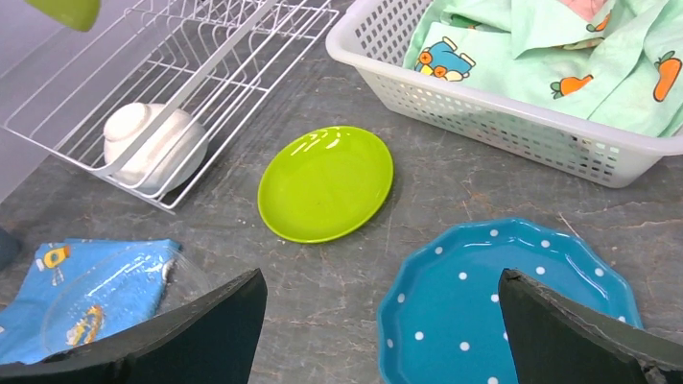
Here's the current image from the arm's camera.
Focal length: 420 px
Which way the blue dotted plate at column 445, row 354 moves to reach the lime-green plate at column 326, row 181, left or right in the image: left.
To reach the blue cloth at column 92, row 290, the lime-green plate at column 326, row 181 would have to move horizontally in the image, toward the left.
the on-screen vertical direction for getting the blue dotted plate at column 445, row 354 to the blue cloth at column 92, row 290 is up
